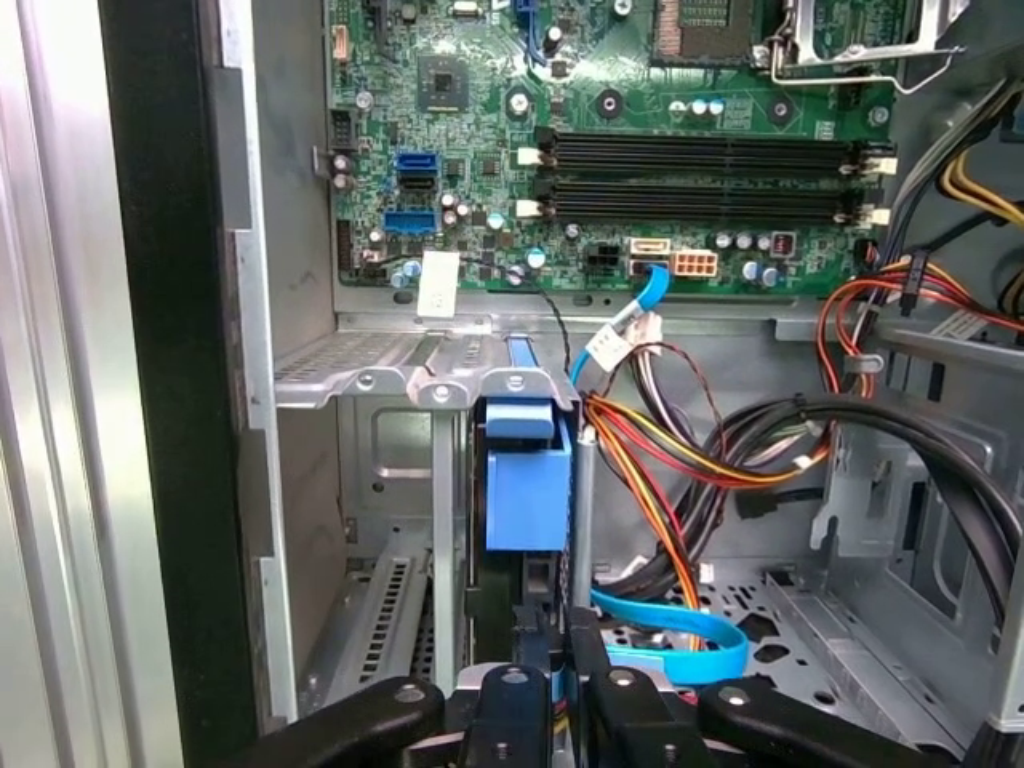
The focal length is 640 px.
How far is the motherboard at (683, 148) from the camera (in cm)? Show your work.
Actual size ≈ 23.8 cm
Edges: (330, 148), (892, 148)
Size in the image = 892 - 330 = 562 px
Depth = focal length · actual size / size in the image = 640 · 23.8 / 562 = 27.1 cm
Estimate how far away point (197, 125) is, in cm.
12.5
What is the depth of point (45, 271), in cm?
13.0
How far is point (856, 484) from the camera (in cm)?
26.7
